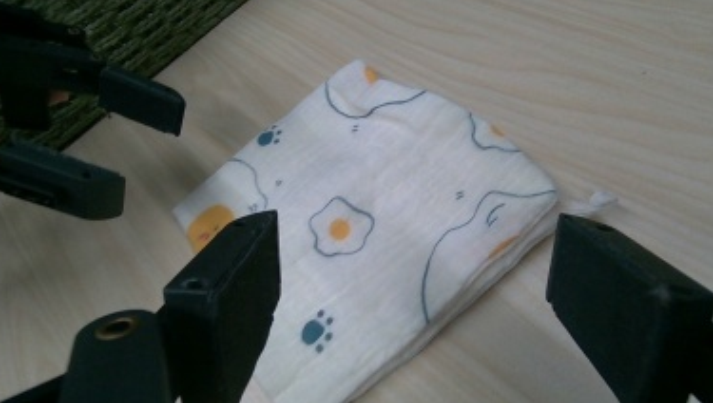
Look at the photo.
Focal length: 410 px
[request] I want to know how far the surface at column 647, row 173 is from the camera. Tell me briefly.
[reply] Roughly 177 millimetres.
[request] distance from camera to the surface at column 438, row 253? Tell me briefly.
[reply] The surface at column 438, row 253 sits about 174 millimetres away.
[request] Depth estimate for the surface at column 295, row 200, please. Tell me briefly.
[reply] It's 209 millimetres away.
